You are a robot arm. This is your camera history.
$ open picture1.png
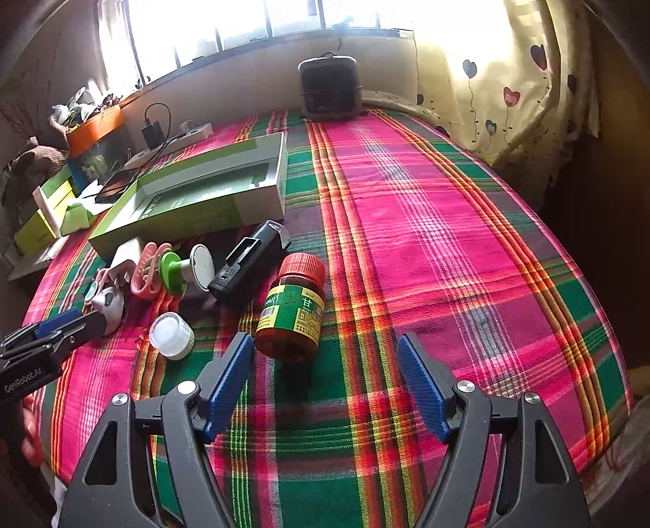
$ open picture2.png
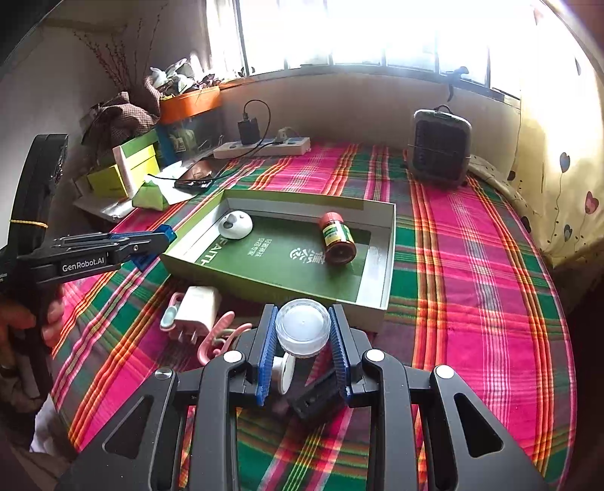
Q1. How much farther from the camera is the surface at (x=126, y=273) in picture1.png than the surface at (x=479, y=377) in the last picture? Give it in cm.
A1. 4

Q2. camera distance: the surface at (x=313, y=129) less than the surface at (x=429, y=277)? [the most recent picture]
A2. No.

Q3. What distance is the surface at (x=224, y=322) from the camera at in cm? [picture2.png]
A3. 17

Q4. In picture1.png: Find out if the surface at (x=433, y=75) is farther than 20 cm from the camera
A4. Yes.

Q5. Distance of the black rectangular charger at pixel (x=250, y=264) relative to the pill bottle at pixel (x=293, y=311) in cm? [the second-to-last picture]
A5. 6

